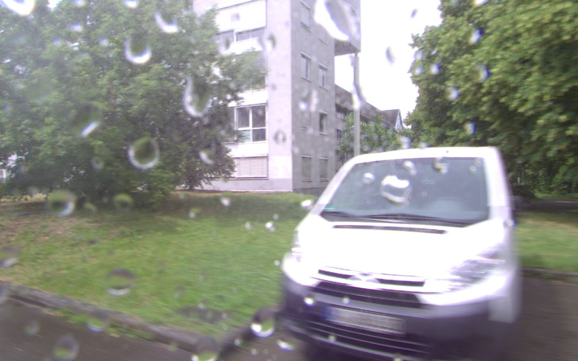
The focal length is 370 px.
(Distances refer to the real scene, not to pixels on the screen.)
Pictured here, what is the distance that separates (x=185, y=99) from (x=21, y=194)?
6310 mm

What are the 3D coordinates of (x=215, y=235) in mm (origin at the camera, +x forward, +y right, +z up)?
(7876, -1610, -1149)

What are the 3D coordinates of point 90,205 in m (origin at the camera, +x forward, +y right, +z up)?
(10.64, -5.97, -0.72)

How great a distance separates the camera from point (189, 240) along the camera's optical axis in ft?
24.3

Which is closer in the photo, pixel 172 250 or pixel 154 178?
pixel 172 250

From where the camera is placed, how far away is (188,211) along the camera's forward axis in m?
10.1

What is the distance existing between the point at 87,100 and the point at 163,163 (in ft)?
8.37

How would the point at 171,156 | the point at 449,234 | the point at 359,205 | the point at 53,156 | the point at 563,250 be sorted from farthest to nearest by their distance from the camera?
1. the point at 171,156
2. the point at 53,156
3. the point at 563,250
4. the point at 359,205
5. the point at 449,234

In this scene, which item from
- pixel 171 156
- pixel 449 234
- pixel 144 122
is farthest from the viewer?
pixel 144 122

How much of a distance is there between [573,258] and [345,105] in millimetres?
51369

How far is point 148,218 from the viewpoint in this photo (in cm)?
885

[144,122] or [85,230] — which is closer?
[85,230]

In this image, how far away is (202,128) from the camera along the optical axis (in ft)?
34.6

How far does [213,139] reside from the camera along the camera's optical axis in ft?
30.9

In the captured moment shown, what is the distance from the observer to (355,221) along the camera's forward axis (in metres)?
3.39

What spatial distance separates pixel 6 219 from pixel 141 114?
401 cm

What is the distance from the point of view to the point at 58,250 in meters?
6.71

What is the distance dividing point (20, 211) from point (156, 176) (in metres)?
3.70

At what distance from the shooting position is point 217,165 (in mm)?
19433

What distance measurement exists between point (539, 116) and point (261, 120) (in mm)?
17408

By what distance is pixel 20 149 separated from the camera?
9.67 metres

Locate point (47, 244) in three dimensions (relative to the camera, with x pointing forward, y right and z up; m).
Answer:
(6.95, -4.77, -1.22)

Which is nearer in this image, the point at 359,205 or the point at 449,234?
the point at 449,234
